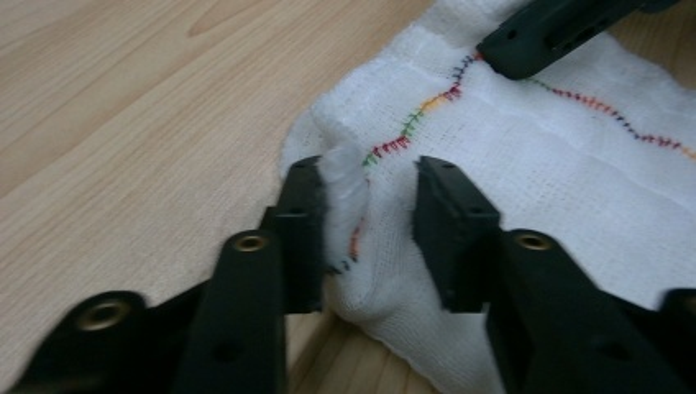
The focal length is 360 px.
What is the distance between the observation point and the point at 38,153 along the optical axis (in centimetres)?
11.3

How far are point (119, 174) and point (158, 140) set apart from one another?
1.6 cm

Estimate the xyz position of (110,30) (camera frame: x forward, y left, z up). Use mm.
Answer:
(134, 90, 63)

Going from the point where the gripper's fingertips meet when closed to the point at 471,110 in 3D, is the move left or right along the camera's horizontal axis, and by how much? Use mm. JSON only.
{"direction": "right", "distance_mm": 33}

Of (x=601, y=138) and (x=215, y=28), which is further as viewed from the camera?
(x=215, y=28)

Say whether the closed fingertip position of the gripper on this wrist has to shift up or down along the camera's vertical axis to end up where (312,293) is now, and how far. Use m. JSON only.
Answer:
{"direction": "down", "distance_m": 0.024}

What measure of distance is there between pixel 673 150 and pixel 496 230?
93mm

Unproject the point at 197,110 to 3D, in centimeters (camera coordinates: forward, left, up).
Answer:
(12.3, 5.2, 3.0)

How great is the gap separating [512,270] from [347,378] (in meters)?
0.057

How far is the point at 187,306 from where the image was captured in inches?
2.56

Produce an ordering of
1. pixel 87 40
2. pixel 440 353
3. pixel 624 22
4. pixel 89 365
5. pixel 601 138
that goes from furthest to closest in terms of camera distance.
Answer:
pixel 624 22, pixel 87 40, pixel 601 138, pixel 440 353, pixel 89 365

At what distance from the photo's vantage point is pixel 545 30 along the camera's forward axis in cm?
11.4

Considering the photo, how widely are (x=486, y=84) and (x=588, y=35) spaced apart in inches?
1.32

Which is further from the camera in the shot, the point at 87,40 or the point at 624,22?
the point at 624,22

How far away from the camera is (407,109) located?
108 mm

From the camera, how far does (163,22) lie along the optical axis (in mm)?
138

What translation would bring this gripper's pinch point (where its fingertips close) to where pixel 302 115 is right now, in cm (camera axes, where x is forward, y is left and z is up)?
(1.2, 2.0, 2.3)

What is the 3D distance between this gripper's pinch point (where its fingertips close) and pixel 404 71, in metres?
0.039

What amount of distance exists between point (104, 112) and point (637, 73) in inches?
7.38

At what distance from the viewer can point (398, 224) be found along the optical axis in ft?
0.304

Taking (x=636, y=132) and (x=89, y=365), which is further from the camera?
(x=636, y=132)

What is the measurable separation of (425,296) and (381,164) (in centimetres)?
3.7

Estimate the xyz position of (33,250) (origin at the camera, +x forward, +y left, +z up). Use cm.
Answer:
(10.1, 9.0, -1.5)

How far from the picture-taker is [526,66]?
0.122 m

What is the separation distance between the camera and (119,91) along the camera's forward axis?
124 mm

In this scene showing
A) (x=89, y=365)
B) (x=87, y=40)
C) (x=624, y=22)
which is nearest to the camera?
(x=89, y=365)

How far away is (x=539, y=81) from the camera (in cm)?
12.9
